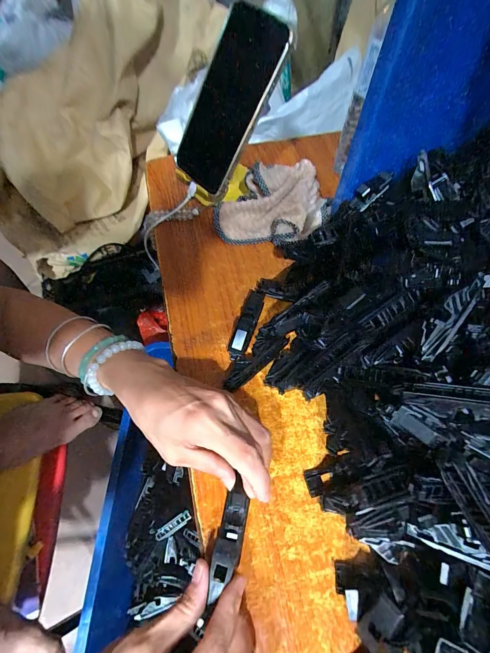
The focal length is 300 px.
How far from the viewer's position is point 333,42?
107.3 cm

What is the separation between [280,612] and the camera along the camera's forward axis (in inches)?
8.40

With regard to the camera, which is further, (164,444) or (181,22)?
(181,22)

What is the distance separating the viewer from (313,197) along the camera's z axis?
1.238ft

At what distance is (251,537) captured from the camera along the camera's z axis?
234mm

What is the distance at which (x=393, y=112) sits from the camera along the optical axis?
266 mm

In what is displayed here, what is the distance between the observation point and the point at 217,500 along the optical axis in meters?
0.245

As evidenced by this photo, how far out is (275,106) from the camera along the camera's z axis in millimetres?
734

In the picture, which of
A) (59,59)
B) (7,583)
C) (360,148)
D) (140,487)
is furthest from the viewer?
(59,59)

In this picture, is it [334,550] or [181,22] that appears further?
[181,22]

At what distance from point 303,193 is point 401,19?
0.536 feet

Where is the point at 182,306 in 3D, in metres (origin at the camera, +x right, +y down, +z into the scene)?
(-0.069, -0.022, 0.328)

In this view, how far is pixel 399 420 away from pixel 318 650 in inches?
6.59

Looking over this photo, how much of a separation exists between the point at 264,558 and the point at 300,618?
1.66 inches

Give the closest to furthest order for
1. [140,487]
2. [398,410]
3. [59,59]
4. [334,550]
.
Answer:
1. [398,410]
2. [334,550]
3. [140,487]
4. [59,59]

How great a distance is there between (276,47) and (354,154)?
20.4cm

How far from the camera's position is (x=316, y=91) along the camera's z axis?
0.592m

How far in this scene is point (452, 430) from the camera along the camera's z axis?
0.646 feet

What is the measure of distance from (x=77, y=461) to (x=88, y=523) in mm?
150

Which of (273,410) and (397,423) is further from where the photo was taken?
(273,410)

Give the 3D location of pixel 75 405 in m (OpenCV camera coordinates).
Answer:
(-0.273, 0.128, 0.481)

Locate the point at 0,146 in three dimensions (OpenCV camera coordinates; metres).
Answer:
(-0.563, -0.414, 0.686)

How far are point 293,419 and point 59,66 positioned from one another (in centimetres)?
92.8
